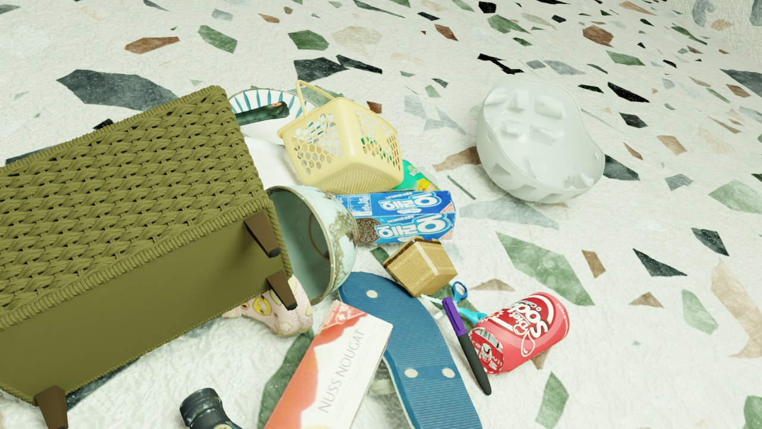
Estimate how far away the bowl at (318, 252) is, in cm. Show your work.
Opposite edges: (274, 186), (314, 305)
Actual span ≈ 16.6 cm
Span in pixels = sqrt((314 - 274)^2 + (305 - 186)^2) = 126 px
Focal length ≈ 550 px
Distance = focal length * actual span / span in pixels = 550 * 16.6 / 126 = 72.5 cm
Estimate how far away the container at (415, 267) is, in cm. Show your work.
Opposite edges: (397, 282), (441, 244)
Actual span ≈ 8.2 cm
Span in pixels = sqrt((441 - 397)^2 + (282 - 244)^2) = 58 px
Distance = focal length * actual span / span in pixels = 550 * 8.2 / 58 = 77.8 cm
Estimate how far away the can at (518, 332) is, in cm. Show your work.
Opposite edges: (477, 354), (566, 309)
Actual span ≈ 13.5 cm
Span in pixels = sqrt((566 - 477)^2 + (354 - 309)^2) = 100 px
Distance = focal length * actual span / span in pixels = 550 * 13.5 / 100 = 74.2 cm
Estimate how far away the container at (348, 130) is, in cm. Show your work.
Opposite edges: (278, 136), (397, 136)
Actual span ≈ 18.8 cm
Span in pixels = 397 - 278 = 119 px
Distance = focal length * actual span / span in pixels = 550 * 18.8 / 119 = 86.9 cm
